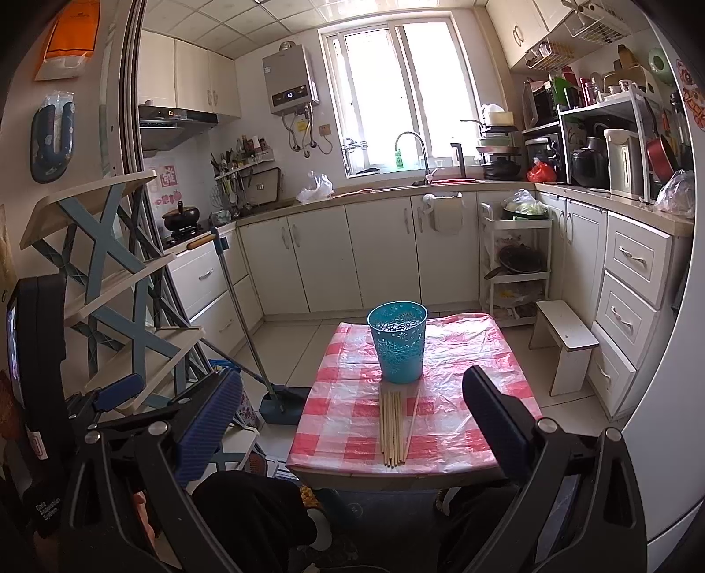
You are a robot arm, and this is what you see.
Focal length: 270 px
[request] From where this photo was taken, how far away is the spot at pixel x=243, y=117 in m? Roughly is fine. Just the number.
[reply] 1.8
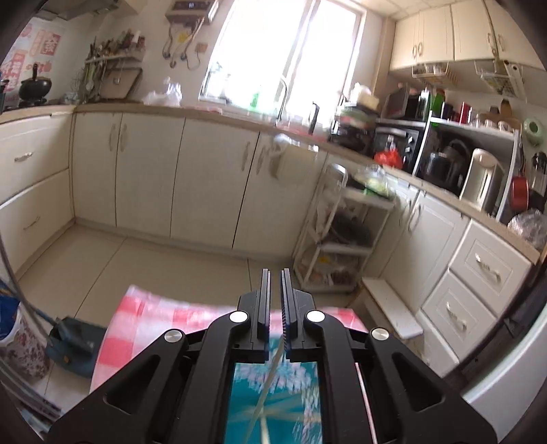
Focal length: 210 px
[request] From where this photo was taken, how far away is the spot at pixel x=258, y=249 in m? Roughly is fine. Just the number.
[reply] 1.2
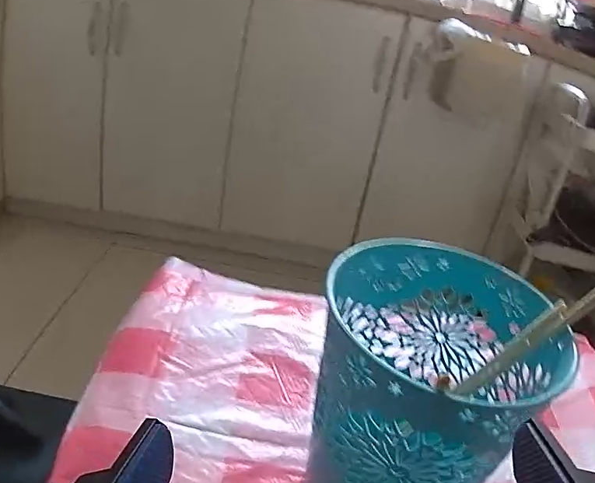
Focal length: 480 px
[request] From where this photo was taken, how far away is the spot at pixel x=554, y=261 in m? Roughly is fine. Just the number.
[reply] 1.0
